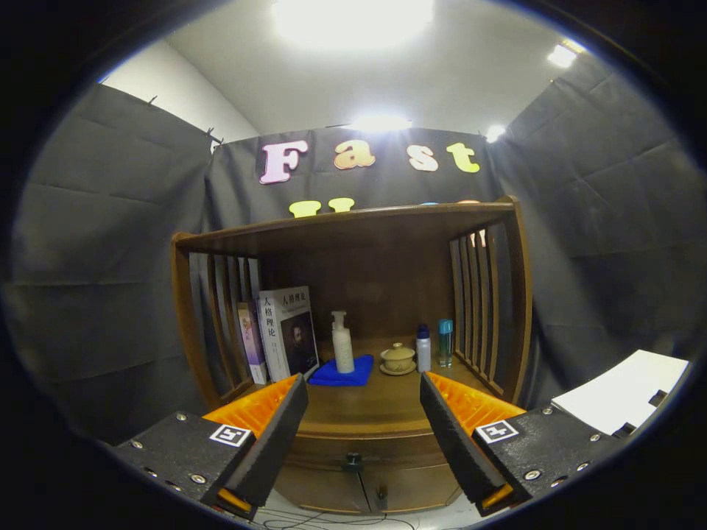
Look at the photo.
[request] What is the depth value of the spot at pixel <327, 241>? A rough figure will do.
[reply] By my estimate, the spot at pixel <327, 241> is 0.49 m from the camera.
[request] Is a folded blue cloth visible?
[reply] Yes.
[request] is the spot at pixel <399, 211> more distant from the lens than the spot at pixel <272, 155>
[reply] No.
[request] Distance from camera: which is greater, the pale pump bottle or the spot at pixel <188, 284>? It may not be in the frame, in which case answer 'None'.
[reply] Given the pale pump bottle and the spot at pixel <188, 284>, the farther one from the lens is the pale pump bottle.
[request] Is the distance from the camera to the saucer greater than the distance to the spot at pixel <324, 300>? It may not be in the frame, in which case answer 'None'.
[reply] No.
